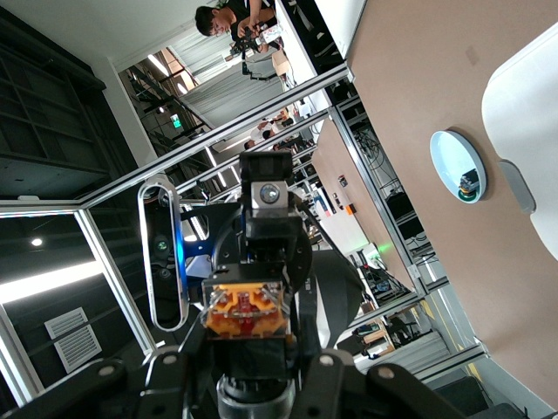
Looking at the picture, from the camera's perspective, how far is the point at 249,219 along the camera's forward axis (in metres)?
0.164

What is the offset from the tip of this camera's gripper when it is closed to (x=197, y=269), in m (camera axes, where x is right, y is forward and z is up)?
(-0.051, 0.085, 0.017)

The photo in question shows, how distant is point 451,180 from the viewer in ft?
2.804

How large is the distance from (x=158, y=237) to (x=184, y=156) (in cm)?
114.6

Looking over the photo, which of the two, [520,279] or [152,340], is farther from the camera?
[152,340]

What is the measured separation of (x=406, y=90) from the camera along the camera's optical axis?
0.877 m

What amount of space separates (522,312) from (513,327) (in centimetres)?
11.8

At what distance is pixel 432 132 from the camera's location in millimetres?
850

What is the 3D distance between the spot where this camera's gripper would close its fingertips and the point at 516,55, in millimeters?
320

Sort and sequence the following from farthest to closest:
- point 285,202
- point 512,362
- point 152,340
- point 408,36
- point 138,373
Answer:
point 152,340 > point 512,362 > point 408,36 > point 285,202 > point 138,373

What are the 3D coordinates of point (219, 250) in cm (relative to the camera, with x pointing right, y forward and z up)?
(-4.6, 24.8, -2.9)

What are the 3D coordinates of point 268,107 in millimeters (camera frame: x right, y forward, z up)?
(-50, 1270, 388)

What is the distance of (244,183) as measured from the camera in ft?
0.574

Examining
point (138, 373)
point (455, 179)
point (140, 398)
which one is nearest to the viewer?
point (140, 398)

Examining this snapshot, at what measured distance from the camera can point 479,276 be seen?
99.2cm

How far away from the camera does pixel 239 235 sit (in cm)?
21.2

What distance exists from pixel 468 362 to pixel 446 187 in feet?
3.056

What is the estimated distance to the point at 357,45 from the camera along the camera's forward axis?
1.053 metres

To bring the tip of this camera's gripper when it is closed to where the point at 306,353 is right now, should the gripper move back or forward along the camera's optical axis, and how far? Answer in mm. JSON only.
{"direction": "back", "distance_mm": 40}

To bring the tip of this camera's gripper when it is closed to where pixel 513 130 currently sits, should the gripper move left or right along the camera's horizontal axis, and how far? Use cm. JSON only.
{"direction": "right", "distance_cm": 24.0}

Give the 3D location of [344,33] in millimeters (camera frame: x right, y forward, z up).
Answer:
(207, 1093, 578)

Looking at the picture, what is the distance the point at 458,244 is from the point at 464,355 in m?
0.635

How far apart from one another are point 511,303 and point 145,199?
3.206 ft

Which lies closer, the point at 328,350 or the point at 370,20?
the point at 328,350

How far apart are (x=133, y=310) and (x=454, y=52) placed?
1333 mm

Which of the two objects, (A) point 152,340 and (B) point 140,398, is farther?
(A) point 152,340

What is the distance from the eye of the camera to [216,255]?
0.812ft
